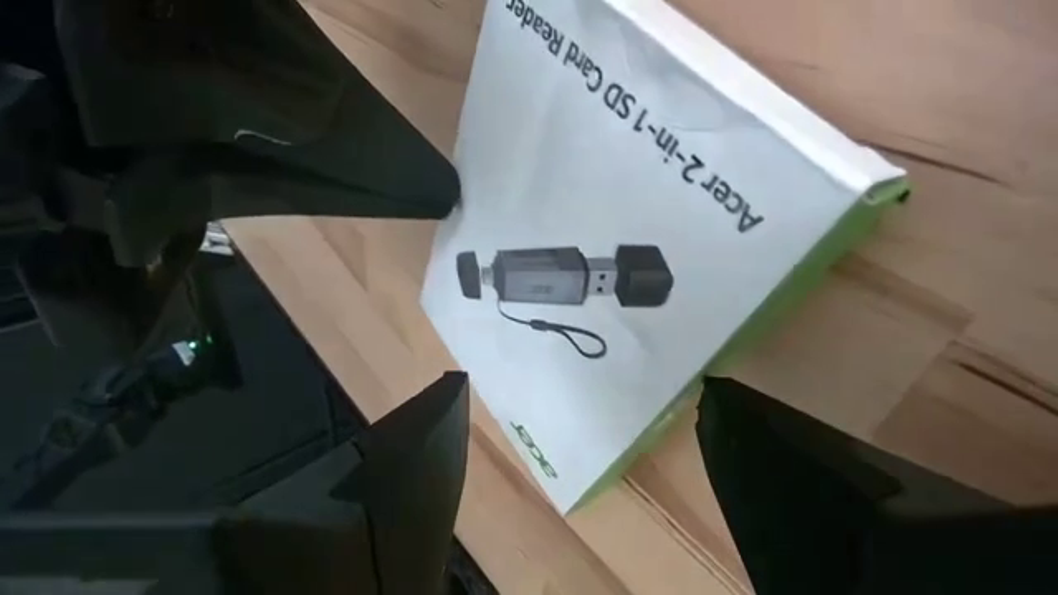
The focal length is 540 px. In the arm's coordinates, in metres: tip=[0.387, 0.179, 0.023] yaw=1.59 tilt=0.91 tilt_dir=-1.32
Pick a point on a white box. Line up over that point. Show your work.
White box: at (633, 146)
Spot straight below the gripper: (628, 369)
Offset right in the image ≈ -0.007 m
Offset up in the image ≈ 0.045 m
Image right, in the arm's axes = (cos(yaw), sin(yaw)) = (cos(1.59), sin(1.59)) = (-0.019, 1.000)
Image up, in the arm's axes = (-sin(yaw), cos(yaw)) = (-1.000, -0.019)
Move = offset right × image right + offset up × image up = -0.007 × (-0.019, 1.000) + 0.045 × (-1.000, -0.019) = (-0.045, -0.008) m
Goal = tip + move = (0.387, 0.179) + (-0.045, -0.008) = (0.342, 0.171) m
Distance to move = √((-0.045)² + (-0.008)²) = 0.046 m
Lined up before moving (within 0.02 m)? 0.046 ≥ 0.02, so no
